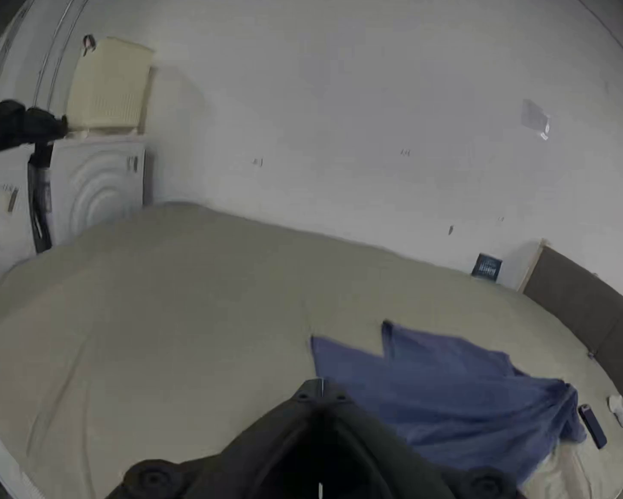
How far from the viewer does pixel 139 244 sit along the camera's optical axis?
0.616 metres

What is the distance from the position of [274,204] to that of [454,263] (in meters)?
0.974

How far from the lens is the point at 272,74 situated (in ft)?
3.166

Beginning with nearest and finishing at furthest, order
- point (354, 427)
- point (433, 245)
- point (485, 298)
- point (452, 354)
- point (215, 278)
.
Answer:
1. point (354, 427)
2. point (452, 354)
3. point (215, 278)
4. point (485, 298)
5. point (433, 245)

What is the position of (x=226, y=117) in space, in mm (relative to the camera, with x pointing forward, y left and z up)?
(1050, 416, 653)

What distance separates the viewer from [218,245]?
0.725 meters

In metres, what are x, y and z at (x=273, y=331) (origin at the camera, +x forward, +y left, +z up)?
(0.415, 0.068, -0.145)

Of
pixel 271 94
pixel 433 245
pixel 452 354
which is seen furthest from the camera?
pixel 433 245

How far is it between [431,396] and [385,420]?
0.357 ft

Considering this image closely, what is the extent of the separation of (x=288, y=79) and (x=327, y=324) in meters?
1.080

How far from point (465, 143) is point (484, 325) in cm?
86.0

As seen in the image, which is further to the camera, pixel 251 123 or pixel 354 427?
pixel 251 123

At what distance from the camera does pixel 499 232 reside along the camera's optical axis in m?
1.061

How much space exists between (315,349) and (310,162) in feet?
2.948

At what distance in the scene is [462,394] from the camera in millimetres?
326

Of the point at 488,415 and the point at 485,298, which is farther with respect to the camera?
the point at 485,298

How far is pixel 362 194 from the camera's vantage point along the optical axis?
3.614 feet

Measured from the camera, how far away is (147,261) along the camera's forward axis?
1.776ft

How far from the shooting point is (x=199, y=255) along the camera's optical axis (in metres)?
0.632

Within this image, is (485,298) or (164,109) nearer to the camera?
(485,298)

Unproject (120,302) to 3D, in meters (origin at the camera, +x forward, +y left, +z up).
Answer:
(0.383, 0.382, -0.090)

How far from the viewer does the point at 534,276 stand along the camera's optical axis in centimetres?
96.6

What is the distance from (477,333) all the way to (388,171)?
2.590ft
